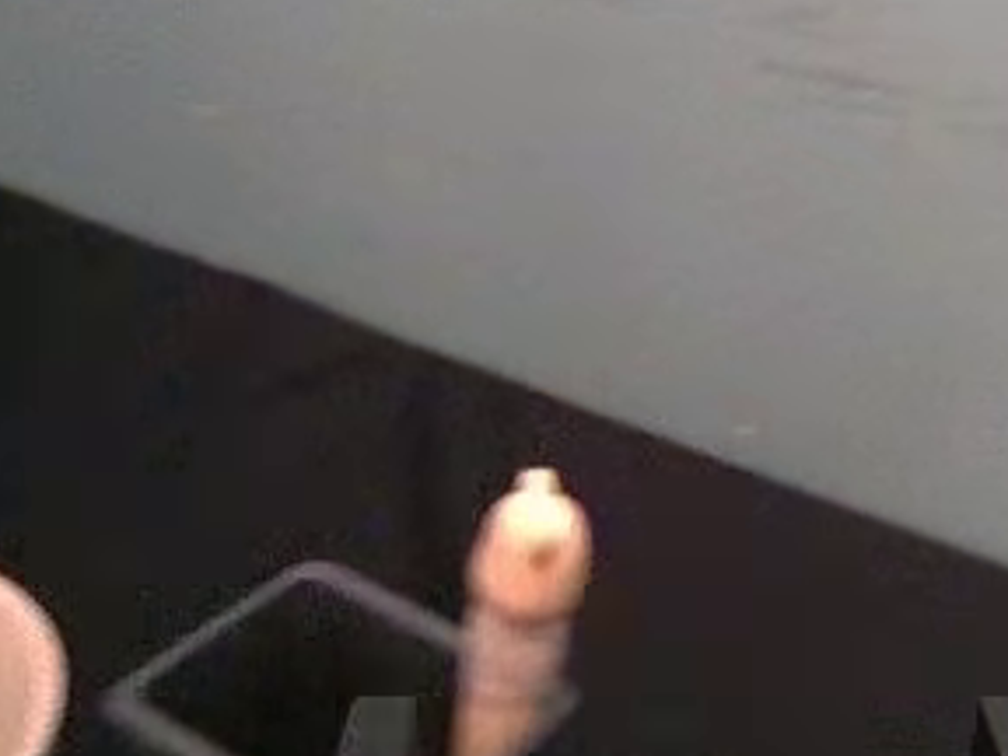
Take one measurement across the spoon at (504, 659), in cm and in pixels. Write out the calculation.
Physical size ≈ 1.9 cm
Edge pixels: (455, 652), (569, 670)
Size in pixels = sqrt((569 - 455)^2 + (670 - 652)^2) = 115 px
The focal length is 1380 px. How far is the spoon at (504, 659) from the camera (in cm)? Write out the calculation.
Distance from the camera = focal length * physical size / size in pixels = 1380 * 1.9 / 115 = 22.8 cm
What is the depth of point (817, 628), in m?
0.46
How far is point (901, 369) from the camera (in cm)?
50.0
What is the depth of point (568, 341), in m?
0.58
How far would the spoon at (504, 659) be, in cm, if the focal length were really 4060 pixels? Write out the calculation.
Distance from the camera = focal length * physical size / size in pixels = 4060 * 1.9 / 115 = 67.1 cm
